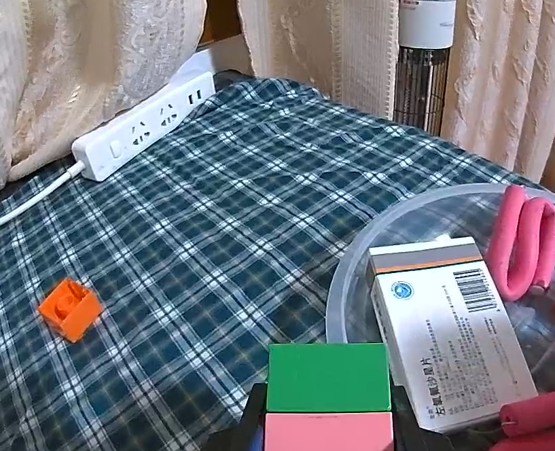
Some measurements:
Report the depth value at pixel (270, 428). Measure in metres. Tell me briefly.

The distance between the lens and pixel (270, 428) is 0.093 m.

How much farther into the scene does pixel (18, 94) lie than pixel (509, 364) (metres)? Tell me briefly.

With pixel (509, 364) set to zero depth, pixel (18, 94) sits at 0.206 m.

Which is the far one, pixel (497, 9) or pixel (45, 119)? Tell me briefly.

Ranking pixel (497, 9) and pixel (45, 119) by depth, the farther comes out as pixel (497, 9).

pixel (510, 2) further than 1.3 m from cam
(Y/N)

N.

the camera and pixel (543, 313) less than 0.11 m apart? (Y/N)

N.

